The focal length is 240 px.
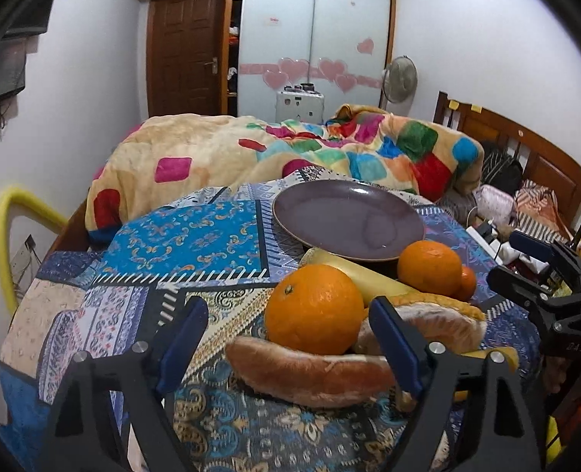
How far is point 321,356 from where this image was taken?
0.378 ft

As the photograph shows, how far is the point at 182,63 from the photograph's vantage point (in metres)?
1.794

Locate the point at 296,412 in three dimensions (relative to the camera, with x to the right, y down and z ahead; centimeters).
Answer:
(0.4, 11.1, 11.7)

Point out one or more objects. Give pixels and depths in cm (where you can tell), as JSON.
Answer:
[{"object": "rumpled colourful blanket", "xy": [326, 153], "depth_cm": 62.4}, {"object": "empty purple plate", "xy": [346, 218], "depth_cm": 29.8}, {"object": "wooden headboard", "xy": [519, 147]}, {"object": "peeled pomelo segment", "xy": [310, 372], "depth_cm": 11.1}, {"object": "yellow foam bar", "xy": [5, 234]}]

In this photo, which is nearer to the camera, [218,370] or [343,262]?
[218,370]

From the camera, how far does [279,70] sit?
1.646 metres

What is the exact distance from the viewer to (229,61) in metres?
1.533

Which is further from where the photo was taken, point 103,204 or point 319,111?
point 319,111

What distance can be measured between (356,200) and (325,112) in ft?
6.310

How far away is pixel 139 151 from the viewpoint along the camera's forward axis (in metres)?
0.529

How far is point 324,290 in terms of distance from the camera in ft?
0.446

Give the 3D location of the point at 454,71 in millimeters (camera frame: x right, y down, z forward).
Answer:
(1173, -1171, 1045)

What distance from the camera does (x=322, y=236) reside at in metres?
0.263

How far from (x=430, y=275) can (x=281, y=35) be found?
84.67 inches

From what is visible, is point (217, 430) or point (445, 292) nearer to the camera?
point (217, 430)

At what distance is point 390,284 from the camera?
173mm

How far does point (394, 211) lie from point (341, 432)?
0.933ft

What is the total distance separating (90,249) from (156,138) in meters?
0.362
